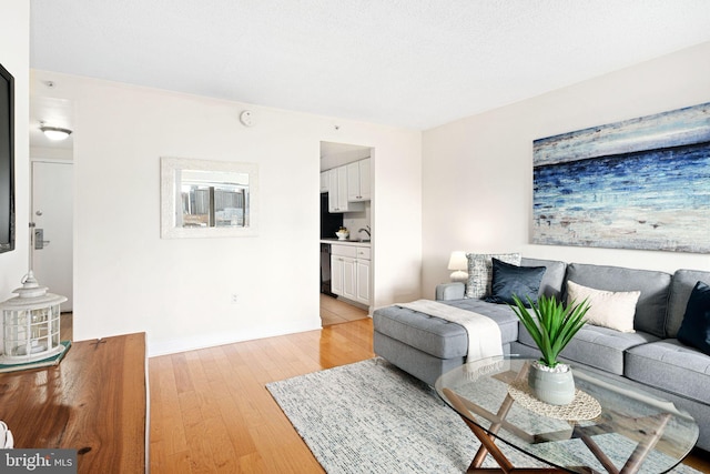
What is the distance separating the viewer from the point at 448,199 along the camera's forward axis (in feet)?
14.9

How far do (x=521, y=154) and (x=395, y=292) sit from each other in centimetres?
222

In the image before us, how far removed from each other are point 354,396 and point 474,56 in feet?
8.53

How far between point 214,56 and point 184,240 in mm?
1677

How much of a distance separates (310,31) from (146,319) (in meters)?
2.80

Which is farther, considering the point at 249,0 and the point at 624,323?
the point at 624,323

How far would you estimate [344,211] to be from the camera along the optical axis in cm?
607

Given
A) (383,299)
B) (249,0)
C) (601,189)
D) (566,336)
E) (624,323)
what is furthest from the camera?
(383,299)

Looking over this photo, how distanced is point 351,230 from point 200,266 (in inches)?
126

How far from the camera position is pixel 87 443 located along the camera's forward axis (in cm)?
87

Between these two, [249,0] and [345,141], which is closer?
[249,0]

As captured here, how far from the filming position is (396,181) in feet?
15.7

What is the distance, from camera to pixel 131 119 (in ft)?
10.7

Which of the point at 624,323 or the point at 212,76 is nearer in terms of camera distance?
the point at 624,323

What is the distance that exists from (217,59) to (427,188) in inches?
116

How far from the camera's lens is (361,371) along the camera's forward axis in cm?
300

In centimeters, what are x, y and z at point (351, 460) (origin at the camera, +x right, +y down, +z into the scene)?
(-2, 114, 190)

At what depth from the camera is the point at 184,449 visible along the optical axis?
201 centimetres

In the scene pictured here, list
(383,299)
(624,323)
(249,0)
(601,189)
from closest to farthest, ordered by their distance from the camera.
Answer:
(249,0)
(624,323)
(601,189)
(383,299)

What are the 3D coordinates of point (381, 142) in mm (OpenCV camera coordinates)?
(327, -1183, 4652)

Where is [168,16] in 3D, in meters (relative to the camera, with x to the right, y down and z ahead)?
(-1.12, -1.32, 2.21)

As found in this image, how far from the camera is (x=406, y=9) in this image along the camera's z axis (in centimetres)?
215

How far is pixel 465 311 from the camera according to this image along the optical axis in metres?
2.85
